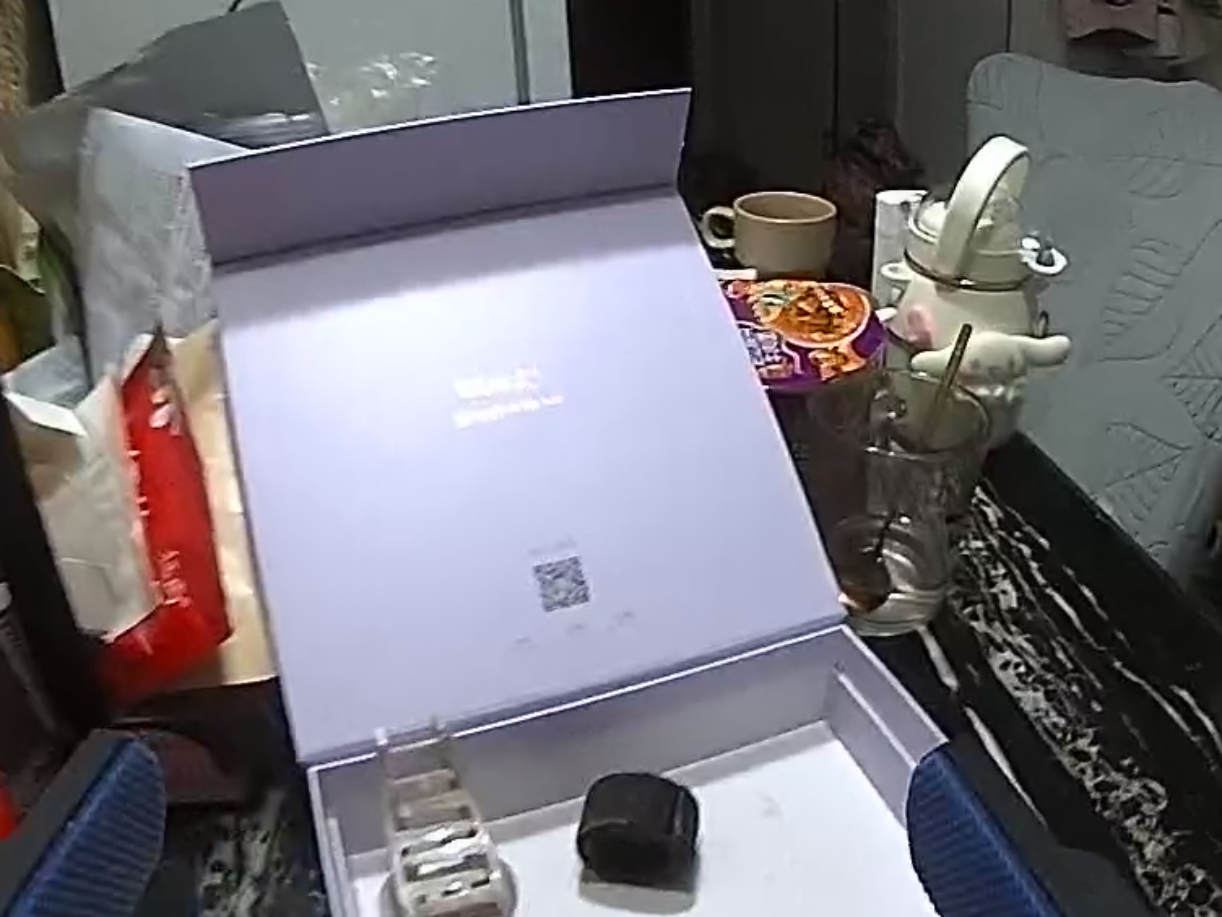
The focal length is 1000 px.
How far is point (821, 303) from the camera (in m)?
0.54
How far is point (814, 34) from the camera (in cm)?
295.3
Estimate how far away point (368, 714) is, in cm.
35.6
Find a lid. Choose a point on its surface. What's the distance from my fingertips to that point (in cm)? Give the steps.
Where the fingertips would meet: pixel (522, 722), depth: about 13.1 cm
Lid: pixel (515, 472), depth: about 40.0 cm
Forward = object depth - fingertip depth = 40.0 - 13.1 = 26.9 cm
Right of the fingertips: about -0.3 cm
Down from the fingertips: about -3.1 cm
Straight-line distance = sqrt(forward^2 + right^2 + down^2) = sqrt(26.9^2 + (-0.3)^2 + (-3.1)^2) = 27.1 cm
